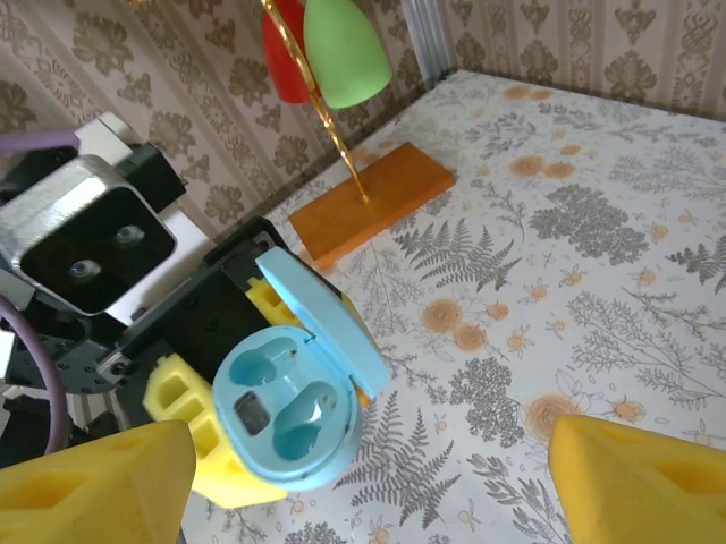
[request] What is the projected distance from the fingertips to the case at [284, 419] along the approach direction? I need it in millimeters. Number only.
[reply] 34
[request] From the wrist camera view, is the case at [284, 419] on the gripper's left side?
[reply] Yep.
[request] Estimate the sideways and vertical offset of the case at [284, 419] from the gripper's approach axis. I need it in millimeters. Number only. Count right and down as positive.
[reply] (-26, 27)
